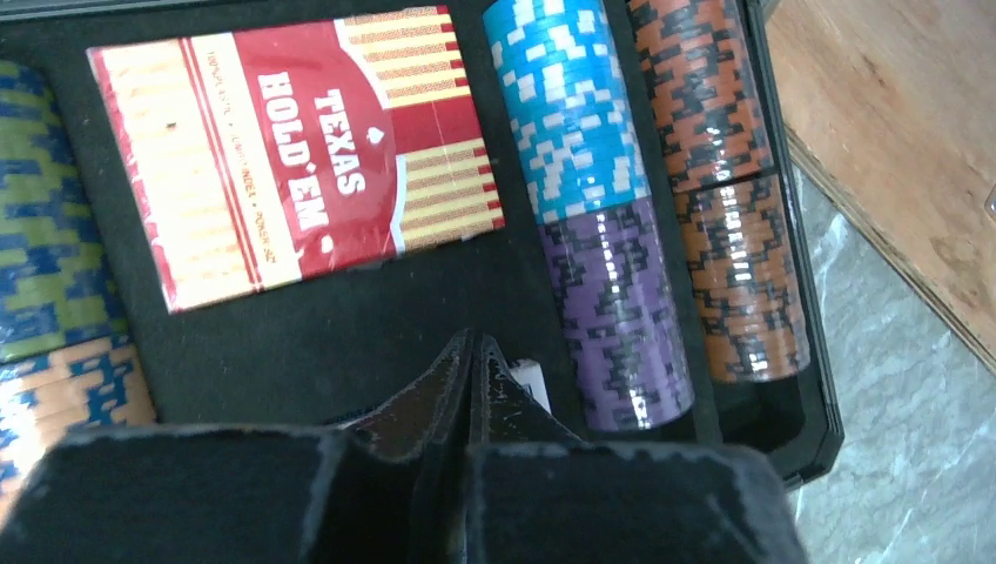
The red deck @ (x=294, y=153) — how far ahead of the fingertips along the approach axis? Report lengths in m. Digits only.
=> 0.028
Determine the left-right offset of the red deck @ (x=294, y=153) from the fingertips. Report lengths in m. Digits only. Count right as positive.
=> -0.047
